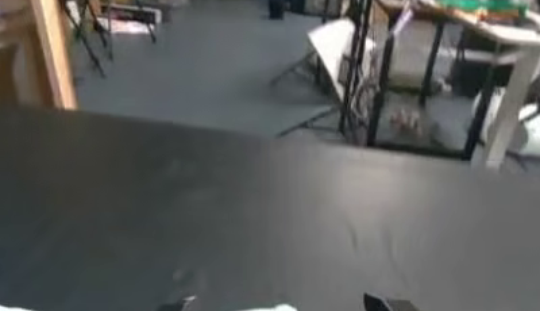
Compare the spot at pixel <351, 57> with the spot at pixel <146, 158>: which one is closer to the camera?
spot at pixel <146, 158>
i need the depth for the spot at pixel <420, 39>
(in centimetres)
370.8
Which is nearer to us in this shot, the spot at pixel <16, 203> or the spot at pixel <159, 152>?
spot at pixel <16, 203>
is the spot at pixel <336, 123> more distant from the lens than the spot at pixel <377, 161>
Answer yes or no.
Yes
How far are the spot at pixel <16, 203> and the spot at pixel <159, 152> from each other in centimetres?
15.3
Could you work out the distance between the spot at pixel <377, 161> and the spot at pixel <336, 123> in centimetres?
223.0
